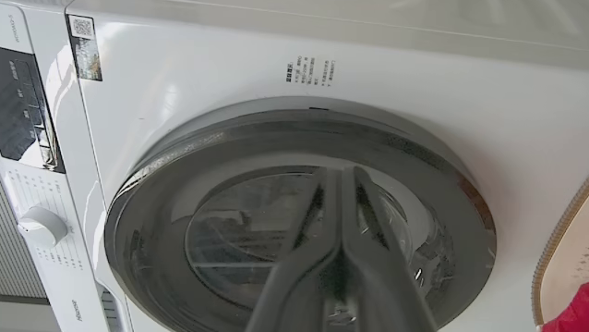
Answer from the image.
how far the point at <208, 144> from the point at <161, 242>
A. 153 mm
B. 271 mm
A
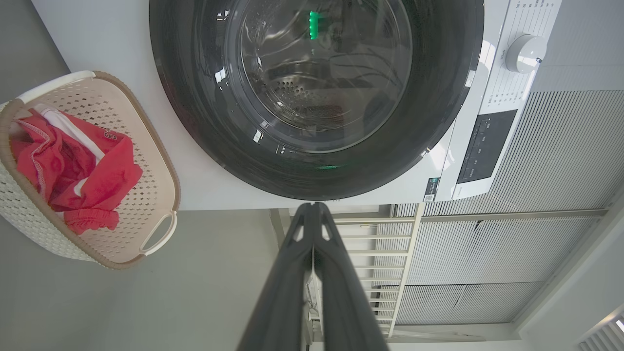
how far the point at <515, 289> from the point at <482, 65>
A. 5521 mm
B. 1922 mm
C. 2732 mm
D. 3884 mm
C
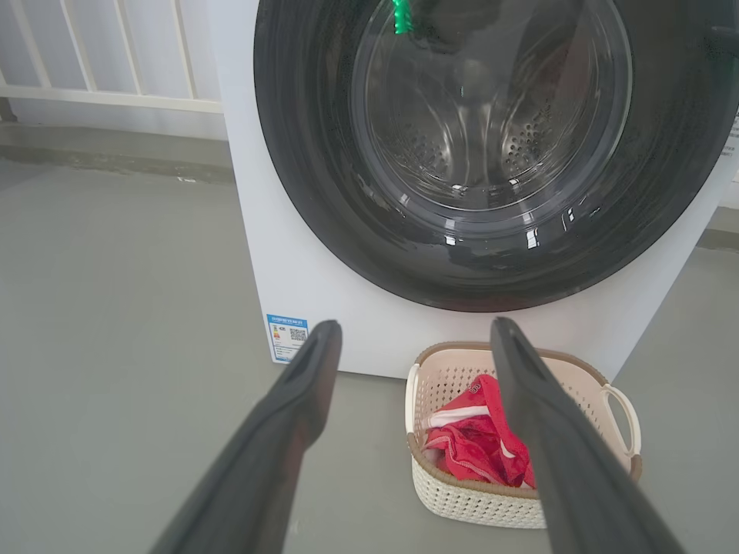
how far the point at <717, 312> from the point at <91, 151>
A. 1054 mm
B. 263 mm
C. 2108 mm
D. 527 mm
C
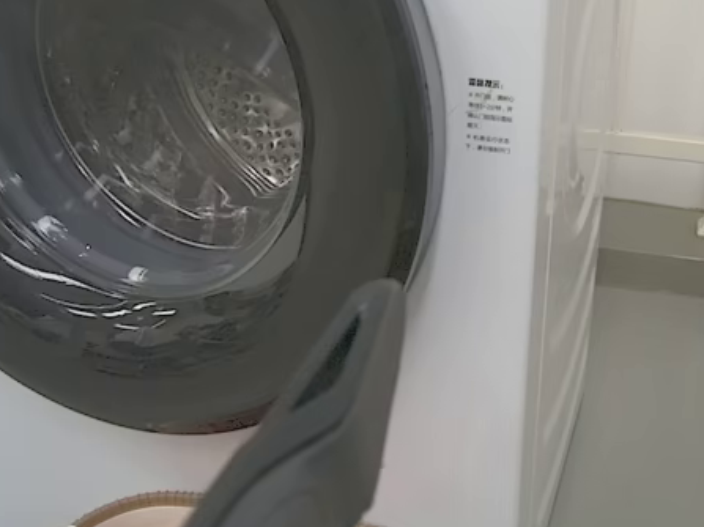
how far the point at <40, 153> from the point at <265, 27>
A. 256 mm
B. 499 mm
A
